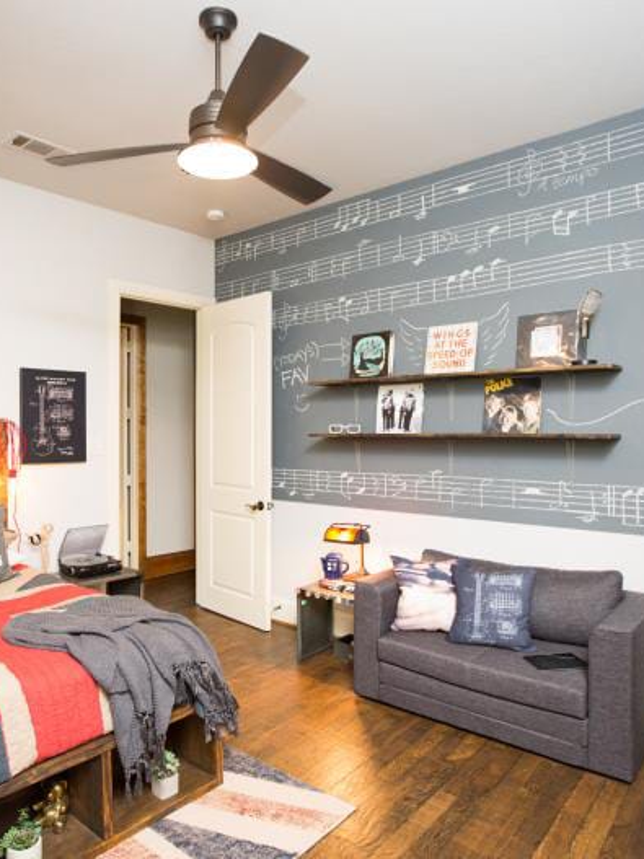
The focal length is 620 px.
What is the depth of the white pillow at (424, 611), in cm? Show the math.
Endpoints: (396, 608), (456, 608)
Real span ≈ 29.7 cm
Span in pixels = 456 - 396 = 60 px
Depth = focal length · real span / span in pixels = 620 · 29.7 / 60 = 306.9 cm
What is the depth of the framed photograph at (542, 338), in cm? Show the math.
Endpoints: (516, 338), (577, 338)
Real span ≈ 30.9 cm
Span in pixels = 577 - 516 = 61 px
Depth = focal length · real span / span in pixels = 620 · 30.9 / 61 = 314.1 cm
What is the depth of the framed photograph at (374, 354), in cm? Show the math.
Endpoints: (371, 332), (371, 378)
Real span ≈ 28.7 cm
Span in pixels = 378 - 332 = 46 px
Depth = focal length · real span / span in pixels = 620 · 28.7 / 46 = 386.8 cm
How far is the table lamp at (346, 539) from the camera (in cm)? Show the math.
Endpoints: (359, 522), (359, 576)
Real span ≈ 31.5 cm
Span in pixels = 576 - 522 = 54 px
Depth = focal length · real span / span in pixels = 620 · 31.5 / 54 = 361.7 cm
